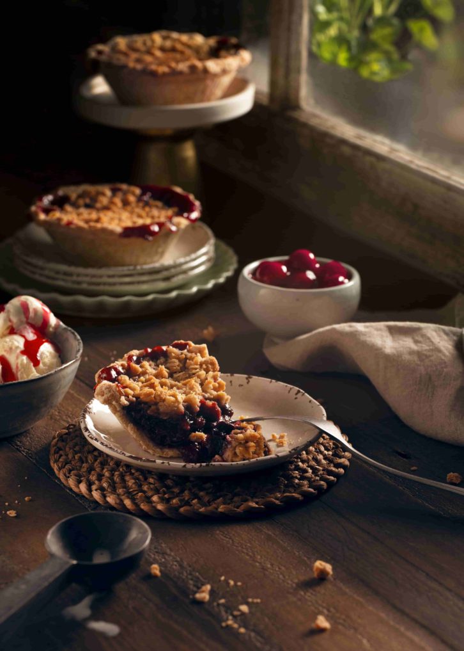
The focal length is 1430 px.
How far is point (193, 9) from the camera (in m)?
1.63
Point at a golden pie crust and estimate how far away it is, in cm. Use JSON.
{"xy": [112, 223], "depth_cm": 123.2}
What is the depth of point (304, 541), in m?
0.91
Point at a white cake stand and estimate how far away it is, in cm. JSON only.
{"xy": [163, 128], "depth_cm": 139.9}
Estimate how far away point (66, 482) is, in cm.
96.0
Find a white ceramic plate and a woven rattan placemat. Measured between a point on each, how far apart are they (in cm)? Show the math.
White ceramic plate: pixel (240, 402), depth: about 103.0 cm
Woven rattan placemat: pixel (193, 491), depth: about 93.9 cm
Offset in the image plane: about 6.2 cm
Depth offset = 103.0 - 93.9 = 9.1 cm
Distance = sqrt(offset in the image plane^2 + depth offset^2) = sqrt(6.2^2 + 9.1^2) = 11.0 cm
